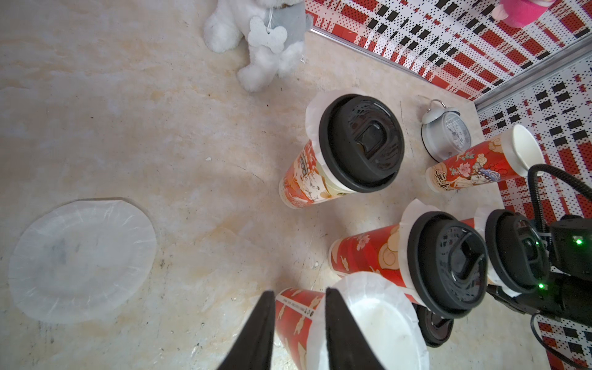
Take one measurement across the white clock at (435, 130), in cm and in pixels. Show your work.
Real size ≈ 11.1 cm
Edges: (421, 137), (461, 119)
Size in pixels = sqrt((461 - 421)^2 + (137 - 119)^2) = 44 px
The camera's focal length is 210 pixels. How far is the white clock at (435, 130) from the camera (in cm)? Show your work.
Distance = focal length * real size / size in pixels = 210 * 11.1 / 44 = 53.0 cm
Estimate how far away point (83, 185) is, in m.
0.240
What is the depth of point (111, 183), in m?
0.251
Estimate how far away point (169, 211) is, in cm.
26.7
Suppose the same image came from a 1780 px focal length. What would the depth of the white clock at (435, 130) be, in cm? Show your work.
Distance = focal length * real size / size in pixels = 1780 * 11.1 / 44 = 449.0 cm
